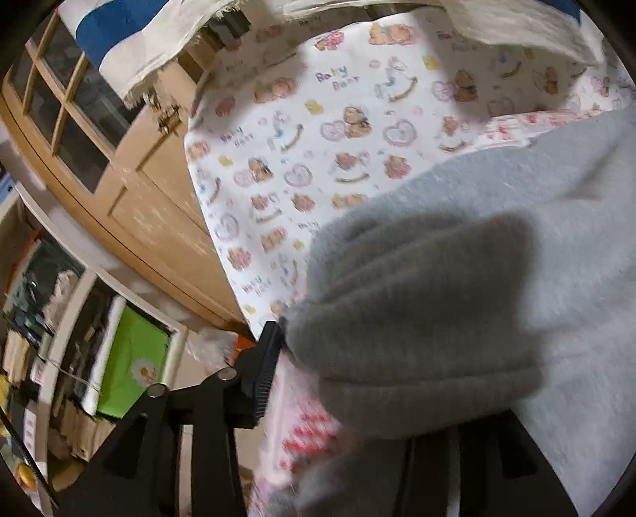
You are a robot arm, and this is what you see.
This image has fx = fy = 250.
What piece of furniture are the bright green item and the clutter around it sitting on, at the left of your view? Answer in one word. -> Shelf
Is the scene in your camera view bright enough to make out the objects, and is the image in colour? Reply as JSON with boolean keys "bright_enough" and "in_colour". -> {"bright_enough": true, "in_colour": true}
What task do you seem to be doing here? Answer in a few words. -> Handling or folding grey fabric
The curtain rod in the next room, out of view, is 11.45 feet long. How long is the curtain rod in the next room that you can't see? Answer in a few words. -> 11.45 feet
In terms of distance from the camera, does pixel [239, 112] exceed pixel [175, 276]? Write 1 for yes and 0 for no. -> 0
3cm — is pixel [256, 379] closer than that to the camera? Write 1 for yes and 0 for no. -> 0
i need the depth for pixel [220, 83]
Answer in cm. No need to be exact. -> Approximately 23cm.
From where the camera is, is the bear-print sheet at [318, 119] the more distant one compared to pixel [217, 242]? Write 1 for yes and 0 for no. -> 0
